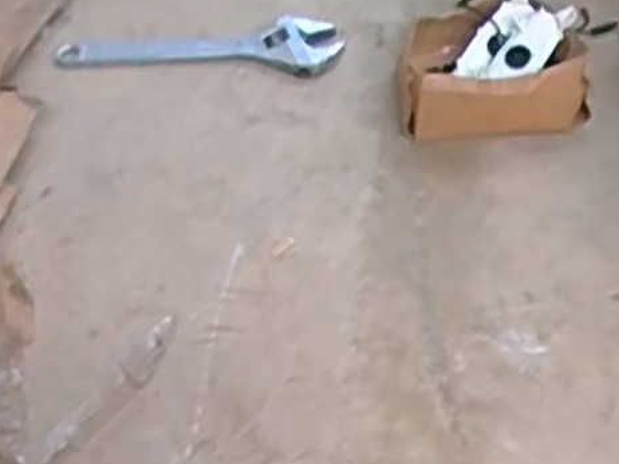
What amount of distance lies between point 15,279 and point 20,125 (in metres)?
0.199

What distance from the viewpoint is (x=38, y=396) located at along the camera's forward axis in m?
0.833

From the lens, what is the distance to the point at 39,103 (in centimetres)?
103.7

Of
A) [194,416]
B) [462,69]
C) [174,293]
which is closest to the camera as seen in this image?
[194,416]

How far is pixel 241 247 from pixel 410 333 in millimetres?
202

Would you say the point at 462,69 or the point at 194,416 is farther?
the point at 462,69

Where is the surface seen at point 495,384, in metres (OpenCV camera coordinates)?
(0.175, 0.143, 0.831)

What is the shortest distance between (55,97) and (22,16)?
0.135m

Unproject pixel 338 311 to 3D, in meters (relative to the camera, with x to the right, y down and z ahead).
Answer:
(0.029, 0.080, 0.889)

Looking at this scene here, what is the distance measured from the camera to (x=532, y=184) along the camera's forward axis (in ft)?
3.212

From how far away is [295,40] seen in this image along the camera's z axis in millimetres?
1095

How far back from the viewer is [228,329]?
2.893 ft

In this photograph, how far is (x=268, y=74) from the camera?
3.554ft

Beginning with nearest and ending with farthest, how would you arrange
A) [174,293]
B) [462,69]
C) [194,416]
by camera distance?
[194,416] → [174,293] → [462,69]

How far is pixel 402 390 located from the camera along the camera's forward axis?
2.728ft

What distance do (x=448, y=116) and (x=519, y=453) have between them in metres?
0.369

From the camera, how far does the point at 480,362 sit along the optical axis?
0.845m

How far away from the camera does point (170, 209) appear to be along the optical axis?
98.1cm

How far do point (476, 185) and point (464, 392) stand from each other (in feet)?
0.832

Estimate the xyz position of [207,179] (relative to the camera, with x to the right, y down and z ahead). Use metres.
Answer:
(-0.116, -0.059, 1.008)

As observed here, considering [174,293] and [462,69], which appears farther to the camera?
[462,69]

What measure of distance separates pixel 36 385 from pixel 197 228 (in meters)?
0.239

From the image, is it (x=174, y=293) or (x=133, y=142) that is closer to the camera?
(x=174, y=293)
